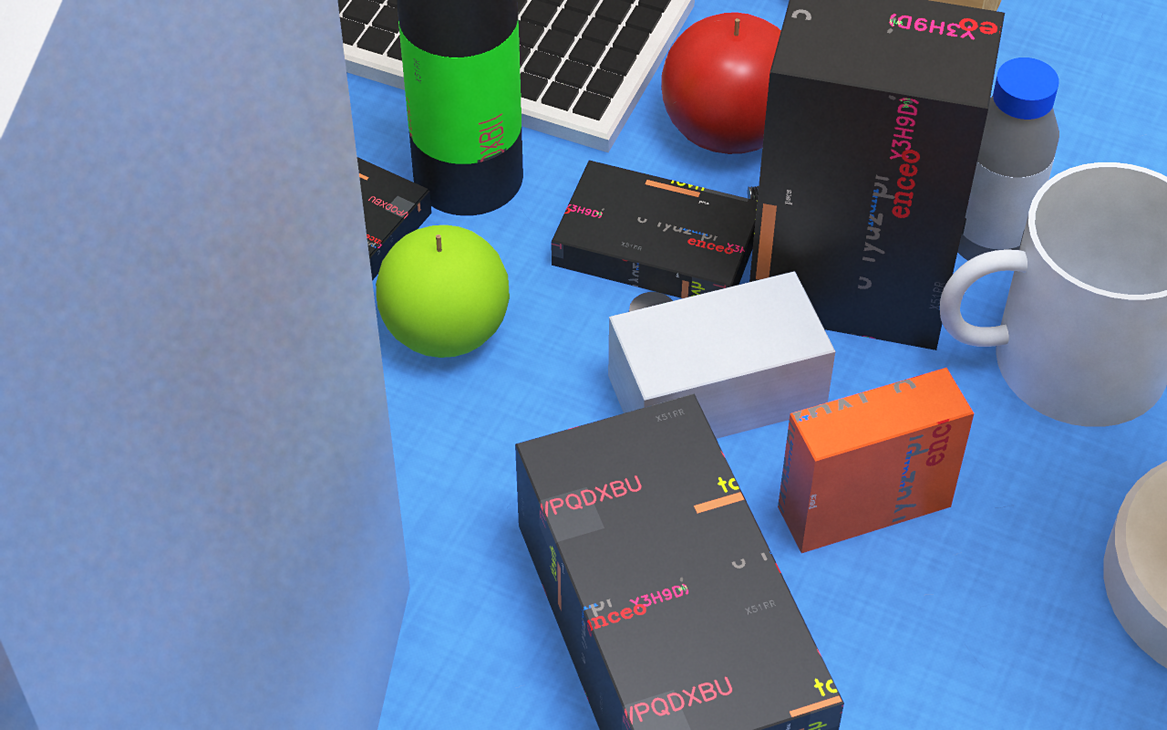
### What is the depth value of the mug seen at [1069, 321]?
96.3 cm

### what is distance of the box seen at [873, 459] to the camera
92.6 cm

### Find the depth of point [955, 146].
93.3 cm

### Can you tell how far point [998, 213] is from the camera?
104.7 cm

